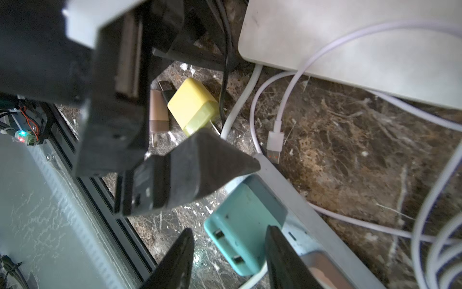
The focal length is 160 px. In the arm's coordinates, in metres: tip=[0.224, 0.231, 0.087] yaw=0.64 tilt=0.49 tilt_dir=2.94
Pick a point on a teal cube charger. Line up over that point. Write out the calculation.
Teal cube charger: pixel (236, 225)
Where the gripper would land: (230, 236)
Offset right in the picture ~ 0.003 m
Offset up in the picture ~ 0.005 m
Picture right, in the arm's axes = (cos(yaw), sin(yaw)) = (cos(0.64), sin(0.64)) = (0.802, 0.597)
Picture up, in the arm's axes = (-sin(yaw), cos(yaw)) = (-0.597, 0.802)
Move = offset right * picture right + offset up * picture up = 0.003 * (0.802, 0.597) + 0.005 * (-0.597, 0.802) = (-0.001, 0.006) m
Goal = tip + move = (0.224, 0.231) + (-0.001, 0.006) = (0.223, 0.237) m
Length of the move = sqrt((-0.001)**2 + 0.006**2) = 0.006 m
Lined up before moving (within 0.02 m)? 0.006 < 0.02, so yes
